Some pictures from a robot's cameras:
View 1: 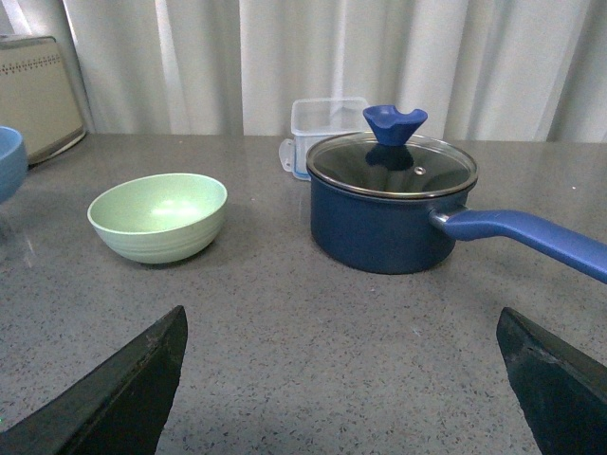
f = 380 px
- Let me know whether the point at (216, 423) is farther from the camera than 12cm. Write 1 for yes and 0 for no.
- 1
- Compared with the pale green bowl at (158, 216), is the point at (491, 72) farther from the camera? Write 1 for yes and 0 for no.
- 1
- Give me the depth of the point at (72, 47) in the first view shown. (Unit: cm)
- ~68.0cm
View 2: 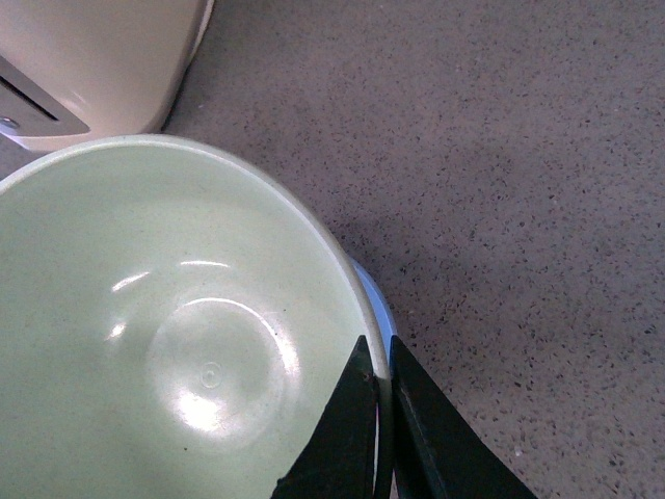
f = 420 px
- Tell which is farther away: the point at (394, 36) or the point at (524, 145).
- the point at (394, 36)
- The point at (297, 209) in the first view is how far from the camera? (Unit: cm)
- ~48.3cm
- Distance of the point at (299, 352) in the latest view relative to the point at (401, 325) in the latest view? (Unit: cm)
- ~10.4cm
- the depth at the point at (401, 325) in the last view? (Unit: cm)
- ~23.1cm
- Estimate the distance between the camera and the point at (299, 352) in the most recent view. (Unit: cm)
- ~14.0cm
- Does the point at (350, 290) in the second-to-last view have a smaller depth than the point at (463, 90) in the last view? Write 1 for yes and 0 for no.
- 0
